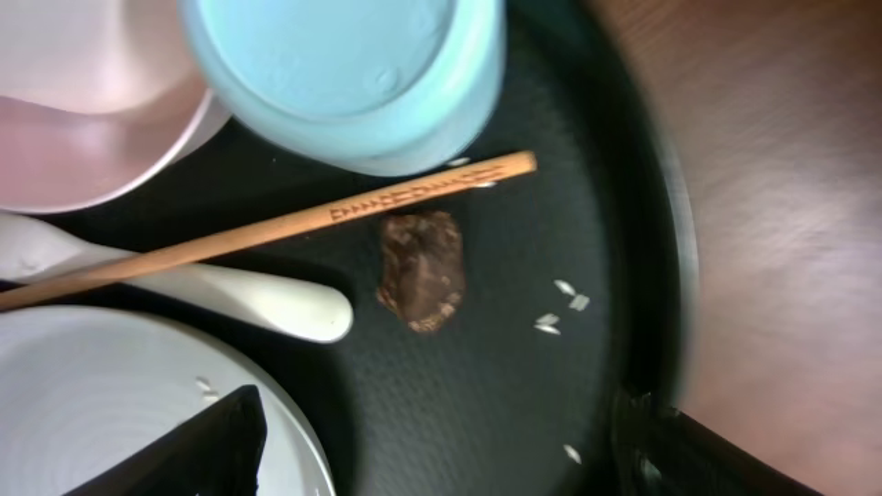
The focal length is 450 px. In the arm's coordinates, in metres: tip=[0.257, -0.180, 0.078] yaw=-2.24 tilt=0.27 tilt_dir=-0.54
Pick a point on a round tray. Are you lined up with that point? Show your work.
Round tray: at (448, 412)
Going straight down, the gripper lands at: (447, 308)
Gap right in the image ≈ 0.000 m
Gap up in the image ≈ -0.052 m
Image right, in the arm's axes = (cos(yaw), sin(yaw)) = (cos(-2.24), sin(-2.24)) = (-0.620, -0.784)
Image up, in the arm's axes = (-sin(yaw), cos(yaw)) = (0.784, -0.620)
Move = gap right × image right + gap up × image up = 0.000 × (-0.620, -0.784) + (-0.052) × (0.784, -0.620) = (-0.041, 0.032) m
Target = tip + move = (0.257, -0.180) + (-0.041, 0.032) = (0.216, -0.148) m
Distance to move = √((-0.041)² + 0.032²) = 0.052 m
Lined up (within 0.02 m)? 0.052 ≥ 0.02, so no
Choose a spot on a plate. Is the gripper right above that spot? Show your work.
Plate: at (108, 371)
Going straight down, the gripper lands at: (447, 308)
Gap right in the image ≈ -0.140 m
Gap up in the image ≈ -0.033 m
Image right, in the arm's axes = (cos(yaw), sin(yaw)) = (cos(-2.24), sin(-2.24)) = (-0.620, -0.784)
Image up, in the arm's axes = (-sin(yaw), cos(yaw)) = (0.784, -0.620)
Move = gap right × image right + gap up × image up = -0.140 × (-0.620, -0.784) + (-0.033) × (0.784, -0.620) = (0.061, 0.130) m
Target = tip + move = (0.257, -0.180) + (0.061, 0.130) = (0.318, -0.050) m
Distance to move = √(0.061² + 0.130²) = 0.144 m
Lined up (within 0.02 m)? 0.144 ≥ 0.02, so no
